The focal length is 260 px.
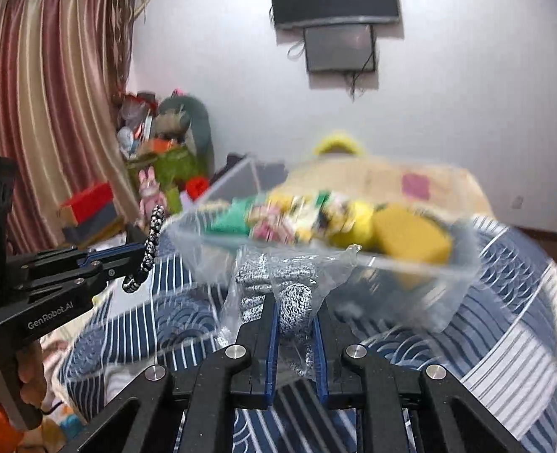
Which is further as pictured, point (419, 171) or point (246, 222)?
point (419, 171)

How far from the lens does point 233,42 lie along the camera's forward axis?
1395mm

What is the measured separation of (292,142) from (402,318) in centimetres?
158.6

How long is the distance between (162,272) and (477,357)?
1.135 feet

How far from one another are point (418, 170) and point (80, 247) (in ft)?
3.902

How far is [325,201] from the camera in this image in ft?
0.682

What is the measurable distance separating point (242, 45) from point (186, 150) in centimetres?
80.4

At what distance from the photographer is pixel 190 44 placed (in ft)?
4.855

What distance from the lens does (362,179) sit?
28.4 cm

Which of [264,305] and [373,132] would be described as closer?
[264,305]

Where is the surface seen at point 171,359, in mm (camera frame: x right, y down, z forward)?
(-100, 120, 202)

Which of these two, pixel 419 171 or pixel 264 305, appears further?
pixel 419 171

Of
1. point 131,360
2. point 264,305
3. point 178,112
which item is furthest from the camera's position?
point 178,112

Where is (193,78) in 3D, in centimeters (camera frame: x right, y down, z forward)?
(-63.4, -108.6, 161.5)

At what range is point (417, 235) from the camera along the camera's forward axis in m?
0.153

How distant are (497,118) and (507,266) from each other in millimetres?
1530

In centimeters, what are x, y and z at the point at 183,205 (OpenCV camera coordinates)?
(-44.4, -10.0, 115.4)

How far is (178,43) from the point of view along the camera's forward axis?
149.7 centimetres

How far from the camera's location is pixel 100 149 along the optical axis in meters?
1.449

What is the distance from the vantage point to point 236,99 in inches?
63.13

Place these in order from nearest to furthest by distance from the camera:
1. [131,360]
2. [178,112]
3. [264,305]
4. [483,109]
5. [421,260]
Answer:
[264,305], [421,260], [131,360], [483,109], [178,112]

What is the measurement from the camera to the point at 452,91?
1.089 m

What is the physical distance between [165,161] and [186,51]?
0.883 metres
